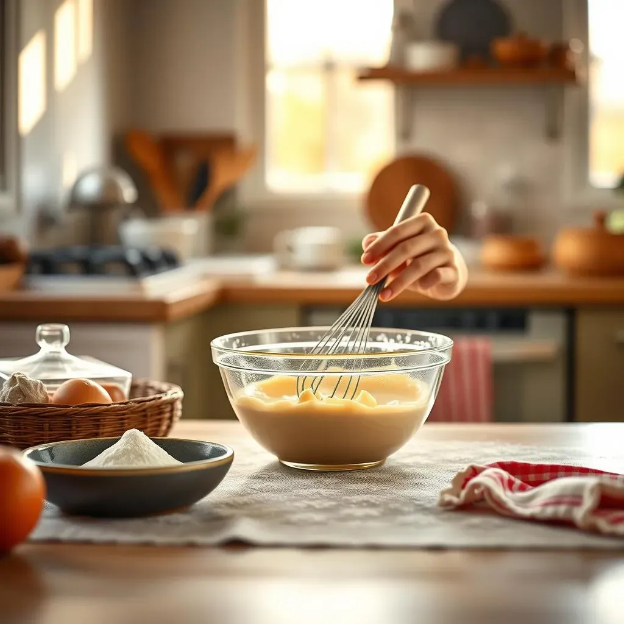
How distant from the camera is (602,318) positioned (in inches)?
108

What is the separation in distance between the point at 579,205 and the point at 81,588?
3.12 m

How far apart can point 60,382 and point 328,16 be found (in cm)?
278

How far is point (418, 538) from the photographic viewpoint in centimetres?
82

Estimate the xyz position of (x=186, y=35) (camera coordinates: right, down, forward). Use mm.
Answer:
(-454, -1000, 3600)

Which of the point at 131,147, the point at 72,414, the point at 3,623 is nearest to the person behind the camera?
the point at 3,623

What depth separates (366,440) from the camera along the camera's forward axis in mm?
1036

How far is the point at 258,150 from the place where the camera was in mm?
3699

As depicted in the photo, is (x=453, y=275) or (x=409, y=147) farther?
(x=409, y=147)

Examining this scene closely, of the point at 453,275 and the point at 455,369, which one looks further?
the point at 455,369

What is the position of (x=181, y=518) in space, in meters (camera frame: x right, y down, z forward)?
(-0.12, 0.18, 0.88)

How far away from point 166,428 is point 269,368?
16 centimetres

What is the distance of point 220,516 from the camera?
886 mm

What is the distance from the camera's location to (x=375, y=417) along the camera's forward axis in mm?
1022

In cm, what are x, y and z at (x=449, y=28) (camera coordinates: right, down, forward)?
(48, -100, 351)

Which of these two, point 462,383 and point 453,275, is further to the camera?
point 462,383

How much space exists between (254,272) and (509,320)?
749 mm

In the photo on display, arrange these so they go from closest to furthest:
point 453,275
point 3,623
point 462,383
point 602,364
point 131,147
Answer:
point 3,623 < point 453,275 < point 462,383 < point 602,364 < point 131,147

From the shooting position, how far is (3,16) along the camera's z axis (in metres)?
2.66

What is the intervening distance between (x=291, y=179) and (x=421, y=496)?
2874 mm

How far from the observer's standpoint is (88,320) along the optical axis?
2.30 meters

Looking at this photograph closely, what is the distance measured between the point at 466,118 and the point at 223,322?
52.2 inches

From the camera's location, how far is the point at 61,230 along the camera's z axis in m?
3.05
